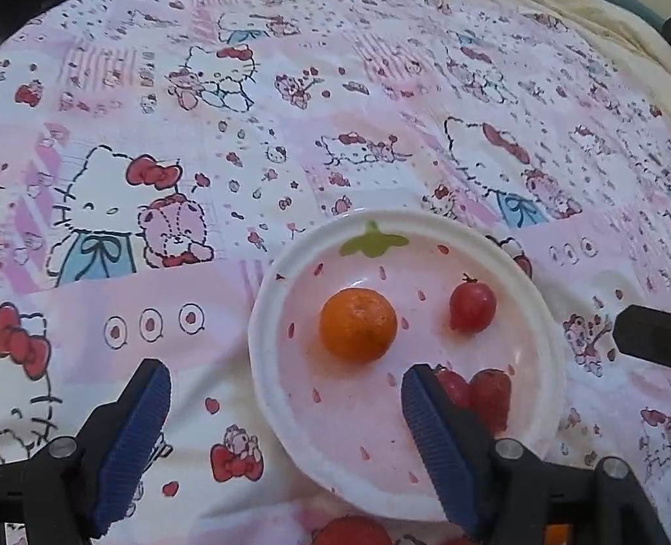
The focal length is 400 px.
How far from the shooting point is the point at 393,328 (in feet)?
0.719

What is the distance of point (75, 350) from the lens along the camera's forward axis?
7.09 inches

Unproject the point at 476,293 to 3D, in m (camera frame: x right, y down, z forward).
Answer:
(0.092, 0.014, 0.248)

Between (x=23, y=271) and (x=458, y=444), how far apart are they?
9.54 inches

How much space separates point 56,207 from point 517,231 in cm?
34.5

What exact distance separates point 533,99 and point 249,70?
1.168 feet

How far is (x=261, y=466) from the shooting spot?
0.176 metres

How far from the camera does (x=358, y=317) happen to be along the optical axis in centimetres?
21.2

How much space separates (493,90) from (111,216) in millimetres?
437

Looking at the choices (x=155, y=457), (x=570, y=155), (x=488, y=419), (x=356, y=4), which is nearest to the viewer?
(x=155, y=457)

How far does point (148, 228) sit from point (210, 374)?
0.327 ft

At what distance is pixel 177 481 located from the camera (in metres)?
0.167

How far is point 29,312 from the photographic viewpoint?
0.579ft

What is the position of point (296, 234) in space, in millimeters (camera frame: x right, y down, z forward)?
(-25, -25, 259)

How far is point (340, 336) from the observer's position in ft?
0.698

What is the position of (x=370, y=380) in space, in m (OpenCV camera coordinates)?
(0.021, 0.063, 0.228)

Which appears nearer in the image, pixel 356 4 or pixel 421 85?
pixel 421 85

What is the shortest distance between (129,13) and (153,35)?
0.077m

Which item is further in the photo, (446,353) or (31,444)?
(446,353)

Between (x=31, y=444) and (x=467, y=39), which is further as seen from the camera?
(x=467, y=39)

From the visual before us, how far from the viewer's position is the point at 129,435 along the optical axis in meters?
0.077

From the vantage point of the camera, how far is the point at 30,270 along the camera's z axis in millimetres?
189

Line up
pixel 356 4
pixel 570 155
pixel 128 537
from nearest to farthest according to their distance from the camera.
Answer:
pixel 128 537
pixel 570 155
pixel 356 4
